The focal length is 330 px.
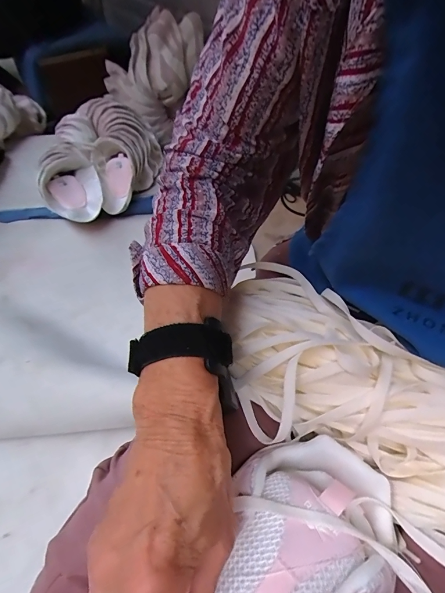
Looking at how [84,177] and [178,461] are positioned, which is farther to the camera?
[84,177]

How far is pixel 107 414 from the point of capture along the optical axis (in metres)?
0.598

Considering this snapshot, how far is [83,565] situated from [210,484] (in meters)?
0.184

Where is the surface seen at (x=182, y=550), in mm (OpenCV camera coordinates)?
(-18, 113, 147)

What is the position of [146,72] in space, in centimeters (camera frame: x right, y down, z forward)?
(-25.5, -74.9, 110.5)

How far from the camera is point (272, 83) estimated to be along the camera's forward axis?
0.646ft

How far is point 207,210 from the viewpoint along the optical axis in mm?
231

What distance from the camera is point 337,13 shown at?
167 mm

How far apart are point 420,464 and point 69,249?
0.932m

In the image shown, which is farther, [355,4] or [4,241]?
[4,241]

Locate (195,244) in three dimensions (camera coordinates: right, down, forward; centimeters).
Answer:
(-1.8, -3.5, 22.2)

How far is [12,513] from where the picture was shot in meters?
0.546

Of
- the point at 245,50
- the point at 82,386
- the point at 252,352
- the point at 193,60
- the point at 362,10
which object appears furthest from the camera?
the point at 193,60

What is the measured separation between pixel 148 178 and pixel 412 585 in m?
1.052

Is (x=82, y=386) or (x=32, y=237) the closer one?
(x=82, y=386)

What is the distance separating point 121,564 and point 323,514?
0.126 m

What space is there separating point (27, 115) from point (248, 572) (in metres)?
1.618

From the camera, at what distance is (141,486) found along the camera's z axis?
0.163 meters

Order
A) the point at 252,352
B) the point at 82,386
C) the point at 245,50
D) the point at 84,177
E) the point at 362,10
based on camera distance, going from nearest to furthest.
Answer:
the point at 362,10 → the point at 245,50 → the point at 252,352 → the point at 82,386 → the point at 84,177

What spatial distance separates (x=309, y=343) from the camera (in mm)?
244

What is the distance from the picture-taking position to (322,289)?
0.992 ft

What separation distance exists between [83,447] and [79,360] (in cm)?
16.0

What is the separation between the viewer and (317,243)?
27.0 cm
